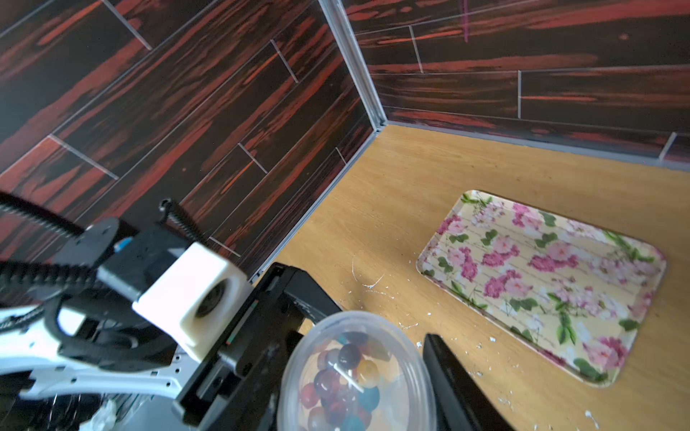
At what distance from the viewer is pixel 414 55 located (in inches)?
23.51

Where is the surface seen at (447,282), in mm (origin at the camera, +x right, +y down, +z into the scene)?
(185, 122, 457)

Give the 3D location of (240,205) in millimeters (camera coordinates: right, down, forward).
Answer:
(-311, -20, 692)

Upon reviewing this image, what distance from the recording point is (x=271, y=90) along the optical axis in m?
0.64

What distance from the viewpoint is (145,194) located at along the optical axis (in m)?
0.54

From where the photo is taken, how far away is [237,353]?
15.0 centimetres

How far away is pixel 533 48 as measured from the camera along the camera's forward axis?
1.386 ft

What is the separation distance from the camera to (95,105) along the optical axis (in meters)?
0.45

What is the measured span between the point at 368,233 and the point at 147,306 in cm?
52.9

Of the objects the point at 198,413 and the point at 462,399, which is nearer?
the point at 462,399

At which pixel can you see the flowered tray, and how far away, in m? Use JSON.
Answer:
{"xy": [541, 279], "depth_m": 0.390}

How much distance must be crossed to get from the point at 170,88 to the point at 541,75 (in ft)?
2.42

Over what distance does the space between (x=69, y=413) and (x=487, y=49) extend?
4.381 feet

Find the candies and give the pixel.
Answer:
[344,376]

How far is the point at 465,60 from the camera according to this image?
0.52 meters

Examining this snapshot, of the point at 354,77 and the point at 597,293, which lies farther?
the point at 354,77

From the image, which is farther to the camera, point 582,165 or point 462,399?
point 582,165

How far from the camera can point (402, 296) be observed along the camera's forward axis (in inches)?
19.10

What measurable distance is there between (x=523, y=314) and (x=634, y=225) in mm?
216
